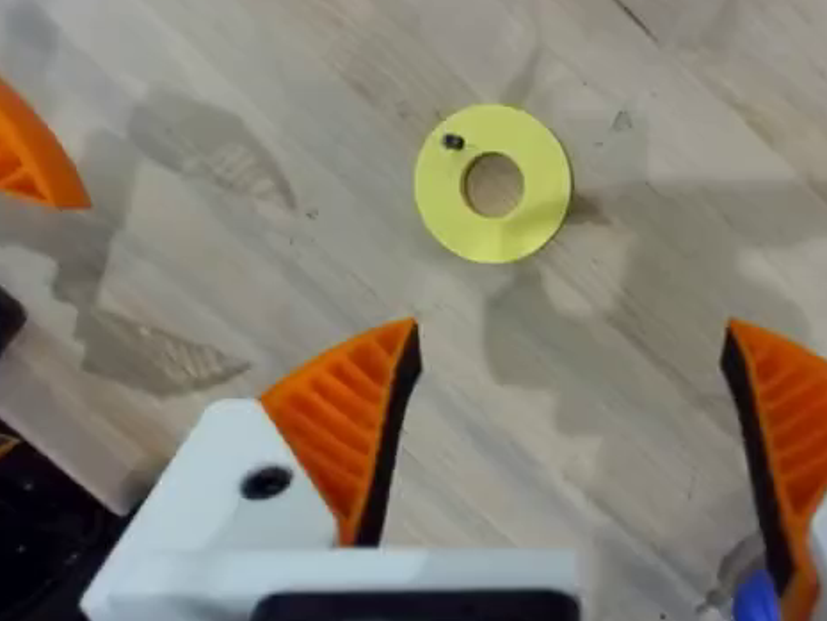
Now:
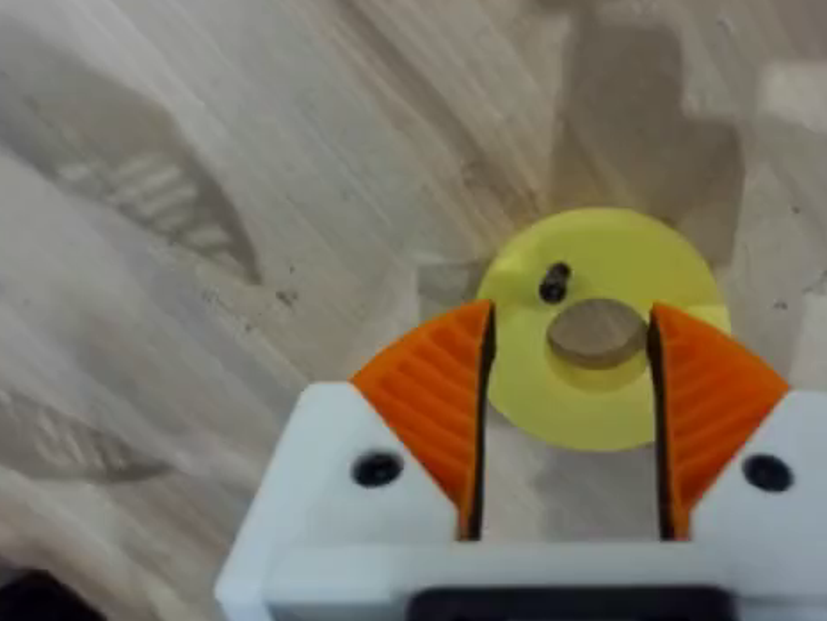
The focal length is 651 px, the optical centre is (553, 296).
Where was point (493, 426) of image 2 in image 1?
[451, 275]
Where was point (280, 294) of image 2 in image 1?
[307, 213]
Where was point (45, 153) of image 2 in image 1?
[174, 157]
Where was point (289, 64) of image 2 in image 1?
[297, 74]
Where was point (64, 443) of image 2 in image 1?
[183, 362]
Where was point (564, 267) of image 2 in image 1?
[459, 138]
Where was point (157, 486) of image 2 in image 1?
[243, 384]
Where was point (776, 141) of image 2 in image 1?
[559, 48]
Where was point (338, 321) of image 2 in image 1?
[344, 222]
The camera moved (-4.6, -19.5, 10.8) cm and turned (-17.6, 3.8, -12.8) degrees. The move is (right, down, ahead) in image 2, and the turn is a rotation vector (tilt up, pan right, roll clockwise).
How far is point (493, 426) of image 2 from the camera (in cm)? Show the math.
Same point in image 1: (451, 275)
Lens distortion: small
Corrected for the turn = (451, 275) rotated by (17.6, -3.8, 12.8) degrees = (429, 36)
Disparity in y = 36 - 426 = -390 px
Pixels from centre = 36 - 296 = -260 px
Depth = (focal length * move down - pixels from centre * move ahead) / disparity = (651 * (-19.5) - (-260) * 10.8) / (-390) = (-12694.5 - (-2808)) / (-390) = -9886.5 / (-390) = 25.4 cm
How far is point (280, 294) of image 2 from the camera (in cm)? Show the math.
Same point in image 1: (307, 213)
Lens distortion: small
Corrected for the turn = (307, 213) rotated by (17.6, -3.8, 12.8) degrees = (279, -78)
Disparity in y = -78 - 294 = -372 px
Pixels from centre = -78 - 296 = -374 px
Depth = (focal length * move down - pixels from centre * move ahead) / disparity = (651 * (-19.5) - (-374) * 10.8) / (-372) = (-12694.5 - (-4039.2)) / (-372) = -8655.3 / (-372) = 23.3 cm
